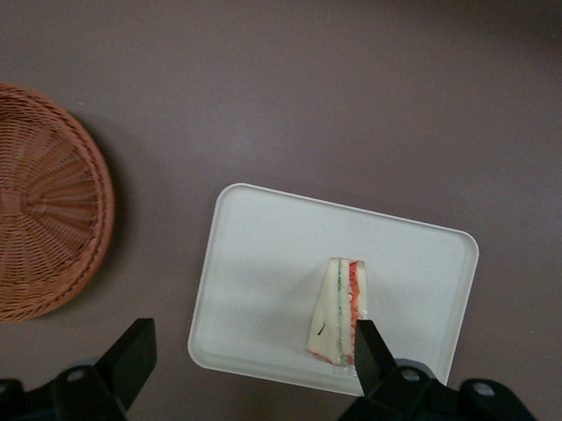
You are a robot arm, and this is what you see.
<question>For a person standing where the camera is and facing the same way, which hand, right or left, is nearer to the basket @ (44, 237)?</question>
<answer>Left</answer>
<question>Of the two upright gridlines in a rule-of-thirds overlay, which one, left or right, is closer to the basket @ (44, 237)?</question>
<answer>Left</answer>
